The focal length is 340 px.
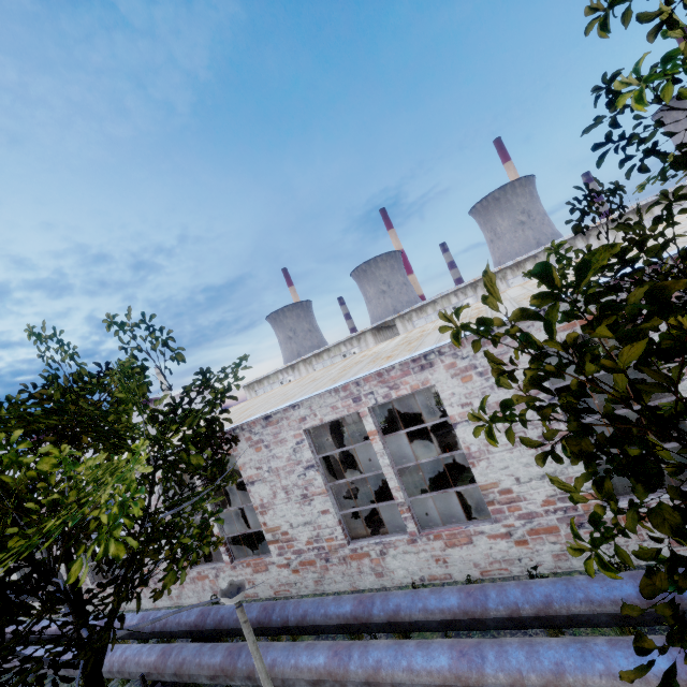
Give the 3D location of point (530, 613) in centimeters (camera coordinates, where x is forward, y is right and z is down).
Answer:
(491, 268, 386)

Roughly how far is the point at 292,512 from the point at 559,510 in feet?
20.9

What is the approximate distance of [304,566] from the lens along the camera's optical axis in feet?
30.9

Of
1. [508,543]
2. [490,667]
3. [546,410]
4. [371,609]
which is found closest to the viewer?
[546,410]

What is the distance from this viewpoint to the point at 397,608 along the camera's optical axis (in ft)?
19.2

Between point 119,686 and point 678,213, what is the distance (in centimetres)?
1446

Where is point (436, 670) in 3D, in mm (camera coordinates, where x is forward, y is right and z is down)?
(4543, 1228, 4323)

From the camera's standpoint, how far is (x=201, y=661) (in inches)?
258

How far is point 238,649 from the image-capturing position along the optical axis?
249 inches

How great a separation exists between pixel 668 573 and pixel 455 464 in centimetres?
1330

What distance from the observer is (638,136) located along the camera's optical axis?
3078mm

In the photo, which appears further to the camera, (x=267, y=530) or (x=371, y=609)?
(x=267, y=530)

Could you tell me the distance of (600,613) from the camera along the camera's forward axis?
179 inches

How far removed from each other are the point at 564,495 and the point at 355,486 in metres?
6.90

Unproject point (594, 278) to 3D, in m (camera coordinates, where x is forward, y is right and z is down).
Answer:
(6.54, 4.77, -1.24)

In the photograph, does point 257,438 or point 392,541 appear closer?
point 392,541

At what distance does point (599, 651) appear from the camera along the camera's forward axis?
12.7 feet

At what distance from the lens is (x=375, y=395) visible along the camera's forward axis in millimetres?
8070

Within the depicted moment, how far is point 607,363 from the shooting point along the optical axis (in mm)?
1187

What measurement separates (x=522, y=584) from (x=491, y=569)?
2.52m

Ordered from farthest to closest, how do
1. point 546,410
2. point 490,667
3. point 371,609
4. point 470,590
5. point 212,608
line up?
point 212,608, point 371,609, point 470,590, point 490,667, point 546,410

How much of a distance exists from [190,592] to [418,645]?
32.5ft

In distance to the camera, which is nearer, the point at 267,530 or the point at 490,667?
the point at 490,667
